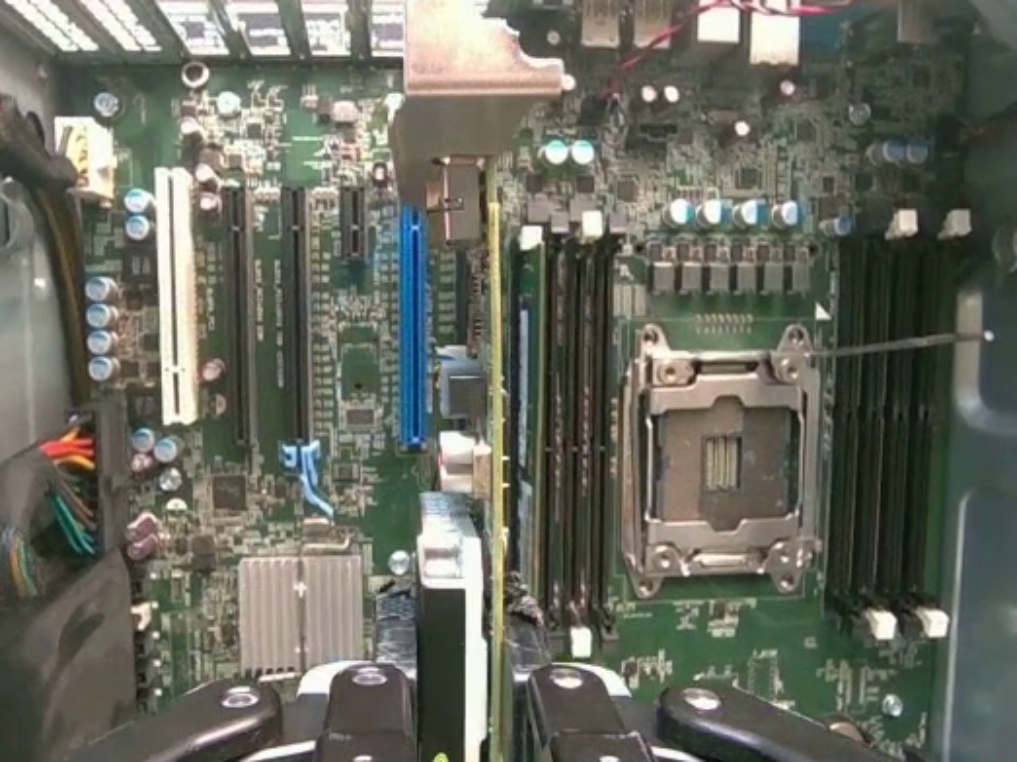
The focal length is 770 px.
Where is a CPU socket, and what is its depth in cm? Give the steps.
Position in the image: (719, 423)
Endpoints: (719, 351), (719, 573)
Apparent size = 573 - 351 = 222 px
Actual size ~ 8.4 cm
Distance from the camera = focal length * actual size / apparent size = 770 * 8.4 / 222 = 29.1 cm
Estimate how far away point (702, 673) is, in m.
0.296
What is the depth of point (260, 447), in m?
0.277
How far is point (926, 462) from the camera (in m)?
0.290
